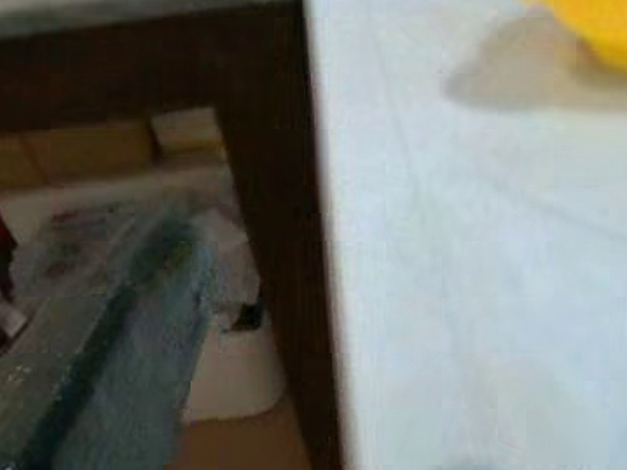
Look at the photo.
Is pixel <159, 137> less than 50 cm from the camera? No
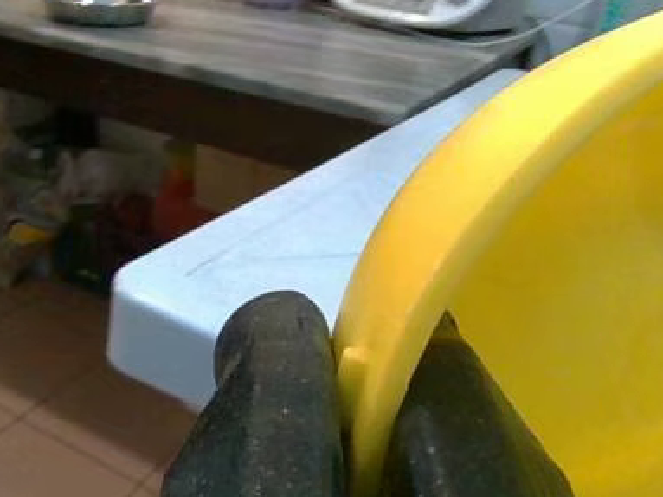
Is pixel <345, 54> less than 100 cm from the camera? Yes
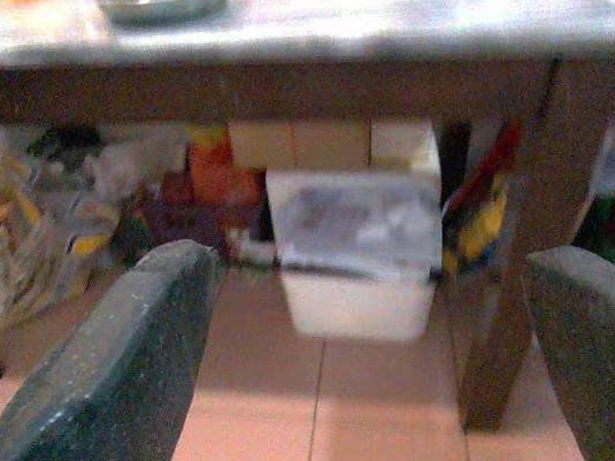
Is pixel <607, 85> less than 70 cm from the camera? Yes
